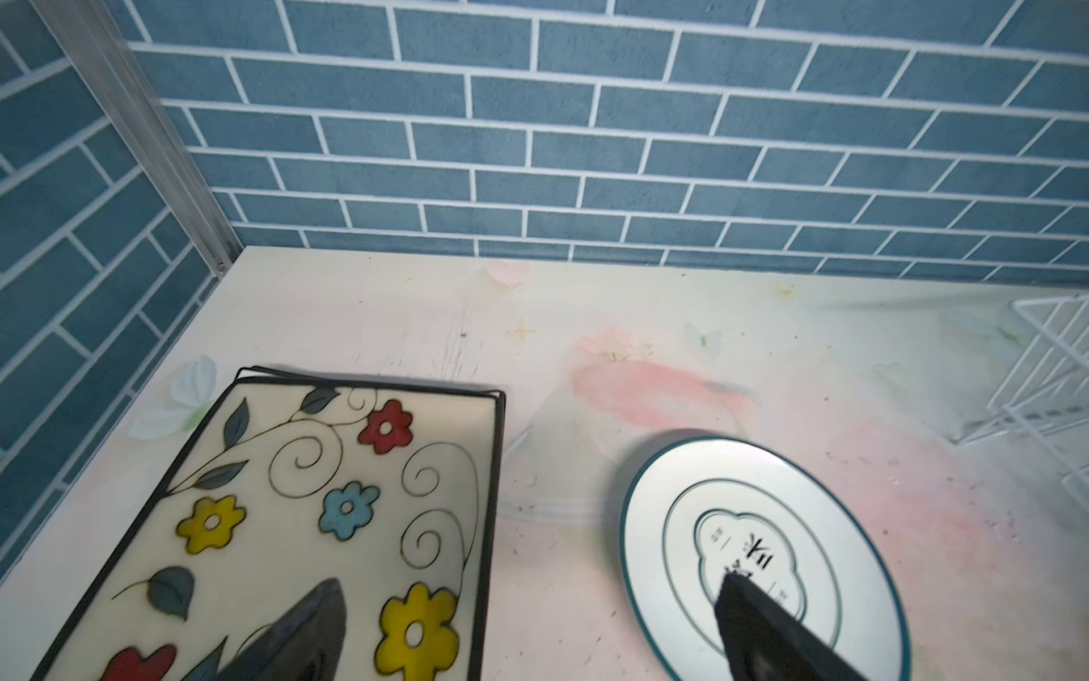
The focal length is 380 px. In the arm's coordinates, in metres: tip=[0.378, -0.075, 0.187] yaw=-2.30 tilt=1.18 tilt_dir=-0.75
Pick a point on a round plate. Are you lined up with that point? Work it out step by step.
Round plate: at (724, 507)
Where the gripper would land if lowered straight down: (504, 673)
Error right in the image ≈ 0.168 m
Error up in the image ≈ 0.098 m
Image right, in the arm's axes = (cos(yaw), sin(yaw)) = (cos(-2.30), sin(-2.30)) = (-0.666, -0.746)
Image up, in the arm's axes = (-sin(yaw), cos(yaw)) = (0.746, -0.666)
Move = error right * image right + error up * image up = 0.168 * (-0.666, -0.746) + 0.098 * (0.746, -0.666) = (-0.039, -0.191) m
New position = tip + move = (0.378, -0.075) + (-0.039, -0.191) = (0.339, -0.266) m
Length of the move = sqrt((-0.039)^2 + (-0.191)^2) = 0.195 m
Lined up (within 0.02 m)? 0.195 >= 0.02, so no
